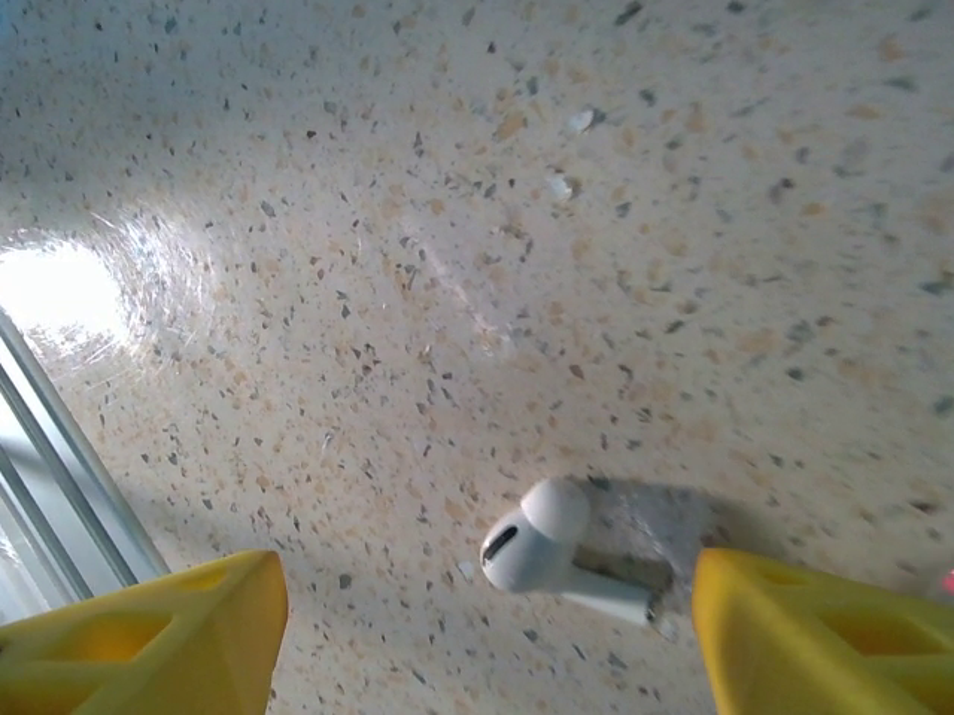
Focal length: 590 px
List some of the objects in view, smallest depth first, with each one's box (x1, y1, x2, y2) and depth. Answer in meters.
- white wireless earbud: [480, 478, 654, 626], 0.103 m
- silver metal frame: [0, 310, 168, 608], 0.198 m

